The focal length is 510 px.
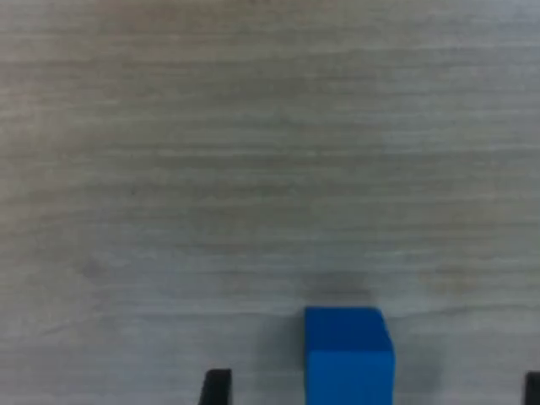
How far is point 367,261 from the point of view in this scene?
0.546 ft

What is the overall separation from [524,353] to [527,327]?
1.0 cm

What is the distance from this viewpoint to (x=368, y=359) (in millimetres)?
146

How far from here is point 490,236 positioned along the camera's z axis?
0.164 meters

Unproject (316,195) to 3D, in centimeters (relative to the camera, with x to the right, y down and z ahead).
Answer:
(1.5, -0.3, 15.9)

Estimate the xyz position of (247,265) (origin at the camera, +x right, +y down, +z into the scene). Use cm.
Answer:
(-0.7, 2.0, 16.7)

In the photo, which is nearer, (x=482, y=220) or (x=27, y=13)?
(x=27, y=13)

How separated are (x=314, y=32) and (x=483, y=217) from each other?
77 millimetres

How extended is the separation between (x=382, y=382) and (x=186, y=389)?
7.2 centimetres

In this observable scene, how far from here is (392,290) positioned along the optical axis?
17.0cm

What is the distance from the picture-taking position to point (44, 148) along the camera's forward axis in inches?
6.05

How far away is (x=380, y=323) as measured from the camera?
0.160 meters

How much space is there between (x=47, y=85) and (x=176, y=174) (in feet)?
0.143

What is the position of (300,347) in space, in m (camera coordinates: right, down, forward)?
(0.011, 0.049, 0.177)

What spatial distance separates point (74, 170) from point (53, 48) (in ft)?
0.114

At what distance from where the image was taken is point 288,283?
169 millimetres

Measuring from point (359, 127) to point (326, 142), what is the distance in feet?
0.034

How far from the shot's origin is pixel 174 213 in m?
0.161

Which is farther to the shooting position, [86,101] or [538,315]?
[538,315]

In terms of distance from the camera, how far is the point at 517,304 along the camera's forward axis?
17.2 centimetres

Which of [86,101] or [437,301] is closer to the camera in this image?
[86,101]
